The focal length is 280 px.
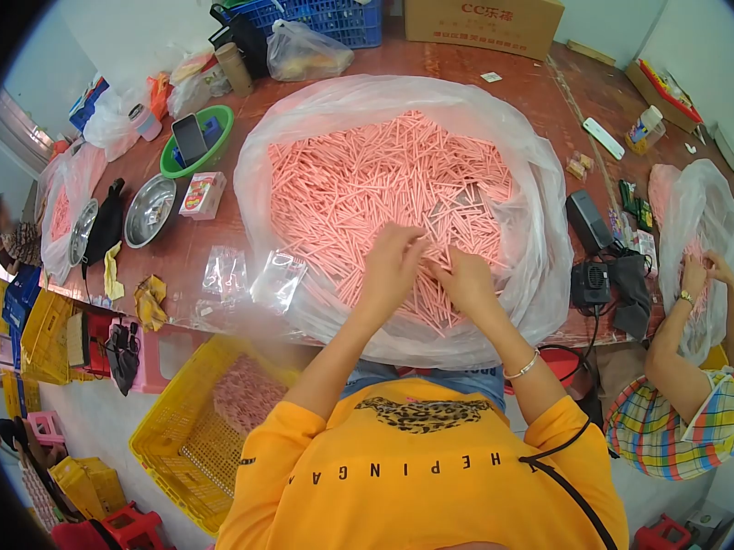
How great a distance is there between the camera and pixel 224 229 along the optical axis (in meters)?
0.549

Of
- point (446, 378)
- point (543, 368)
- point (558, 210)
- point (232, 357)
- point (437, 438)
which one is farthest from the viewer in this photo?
point (232, 357)

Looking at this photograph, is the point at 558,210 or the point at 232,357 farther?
the point at 232,357

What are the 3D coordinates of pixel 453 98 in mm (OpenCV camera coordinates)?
(113, -243, 315)

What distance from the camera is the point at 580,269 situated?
1.338 ft

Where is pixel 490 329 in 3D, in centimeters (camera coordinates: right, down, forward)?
(16.2, 7.2, 34.1)

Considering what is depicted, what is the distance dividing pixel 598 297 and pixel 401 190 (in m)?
0.428

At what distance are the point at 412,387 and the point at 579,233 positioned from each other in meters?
0.457

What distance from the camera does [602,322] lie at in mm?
415

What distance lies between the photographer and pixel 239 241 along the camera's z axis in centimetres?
53.6

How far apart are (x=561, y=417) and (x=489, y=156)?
488 millimetres

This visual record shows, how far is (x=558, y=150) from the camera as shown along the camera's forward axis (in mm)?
524

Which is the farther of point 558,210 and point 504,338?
point 558,210

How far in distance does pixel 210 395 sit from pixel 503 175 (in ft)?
3.765

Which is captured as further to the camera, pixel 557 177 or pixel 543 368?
pixel 557 177

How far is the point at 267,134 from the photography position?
38.9cm

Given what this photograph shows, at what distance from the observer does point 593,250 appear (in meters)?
0.444

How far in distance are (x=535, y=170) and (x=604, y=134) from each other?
0.413 meters

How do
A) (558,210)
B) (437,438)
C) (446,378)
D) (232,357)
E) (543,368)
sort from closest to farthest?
(437,438), (543,368), (558,210), (446,378), (232,357)

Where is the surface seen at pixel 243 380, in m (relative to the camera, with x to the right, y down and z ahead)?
(-0.456, 0.378, 0.901)

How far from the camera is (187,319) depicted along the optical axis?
508mm

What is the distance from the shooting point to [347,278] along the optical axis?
0.481 m

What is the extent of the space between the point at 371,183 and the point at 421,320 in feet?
0.862
